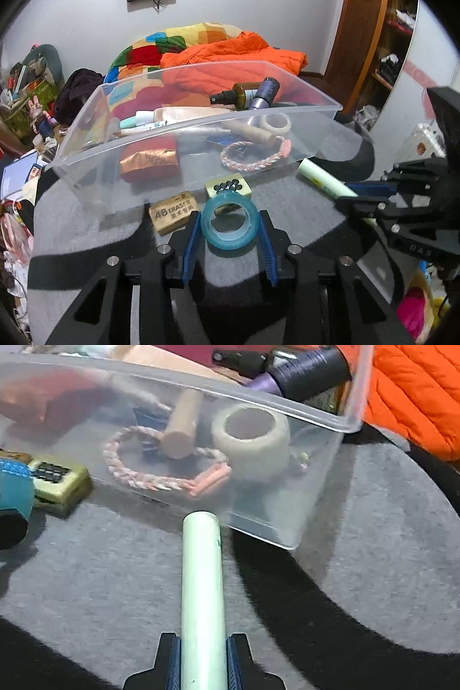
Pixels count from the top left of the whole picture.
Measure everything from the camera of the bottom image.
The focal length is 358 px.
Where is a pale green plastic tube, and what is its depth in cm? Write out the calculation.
Location: (203, 631)
Edges: (181, 655), (226, 655)
Span in pixels = 226 - 181 = 45 px
Physical span: about 1.5 cm
Distance from the camera = focal length * physical span / span in pixels = 358 * 1.5 / 45 = 11.9 cm
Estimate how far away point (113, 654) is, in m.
0.13
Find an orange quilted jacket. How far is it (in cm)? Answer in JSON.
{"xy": [454, 366], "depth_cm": 30.6}
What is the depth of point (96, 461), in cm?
16.9
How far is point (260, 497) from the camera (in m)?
0.14
